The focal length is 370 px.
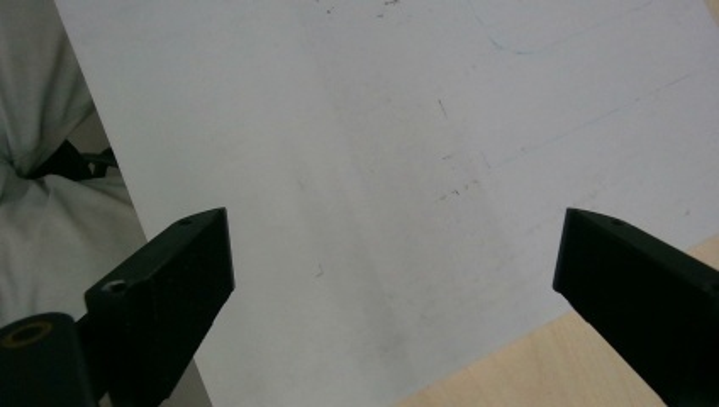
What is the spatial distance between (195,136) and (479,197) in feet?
0.709

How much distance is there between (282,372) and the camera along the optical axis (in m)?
0.252

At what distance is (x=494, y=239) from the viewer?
0.278m

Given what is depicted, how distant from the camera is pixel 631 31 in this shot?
31.5cm

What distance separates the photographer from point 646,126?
30.4cm

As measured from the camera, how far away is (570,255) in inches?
3.67

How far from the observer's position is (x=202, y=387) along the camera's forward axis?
262 mm

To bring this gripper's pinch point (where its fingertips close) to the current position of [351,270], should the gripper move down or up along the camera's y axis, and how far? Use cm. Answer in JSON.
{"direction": "down", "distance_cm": 4.2}

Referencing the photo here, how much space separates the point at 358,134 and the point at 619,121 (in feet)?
0.714

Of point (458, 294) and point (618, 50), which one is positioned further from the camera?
point (618, 50)

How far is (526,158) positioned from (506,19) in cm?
11.9

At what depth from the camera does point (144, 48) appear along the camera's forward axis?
275 millimetres

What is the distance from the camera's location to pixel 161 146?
266 mm

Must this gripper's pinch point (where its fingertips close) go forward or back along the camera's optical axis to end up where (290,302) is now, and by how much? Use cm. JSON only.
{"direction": "forward", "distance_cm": 14.6}

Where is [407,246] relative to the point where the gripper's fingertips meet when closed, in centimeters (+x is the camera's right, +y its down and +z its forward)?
(2.7, 2.6, 15.9)

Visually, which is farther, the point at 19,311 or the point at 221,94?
the point at 19,311

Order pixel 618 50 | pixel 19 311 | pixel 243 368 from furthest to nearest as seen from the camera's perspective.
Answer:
pixel 19 311, pixel 618 50, pixel 243 368

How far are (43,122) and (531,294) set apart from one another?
0.543 metres

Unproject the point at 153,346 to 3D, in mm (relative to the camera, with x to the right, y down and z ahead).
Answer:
(-37, 26, 65)

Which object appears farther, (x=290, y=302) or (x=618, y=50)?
(x=618, y=50)

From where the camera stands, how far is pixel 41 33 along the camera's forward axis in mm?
402

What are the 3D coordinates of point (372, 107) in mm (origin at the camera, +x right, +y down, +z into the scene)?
(10, -73, 284)

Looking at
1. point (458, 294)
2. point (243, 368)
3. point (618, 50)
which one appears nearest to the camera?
point (243, 368)

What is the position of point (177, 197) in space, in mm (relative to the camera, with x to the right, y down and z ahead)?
(-129, -4, 262)

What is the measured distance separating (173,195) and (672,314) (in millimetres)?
273

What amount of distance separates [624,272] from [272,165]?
232 millimetres

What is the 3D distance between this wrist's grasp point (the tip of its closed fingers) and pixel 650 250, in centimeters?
6.3
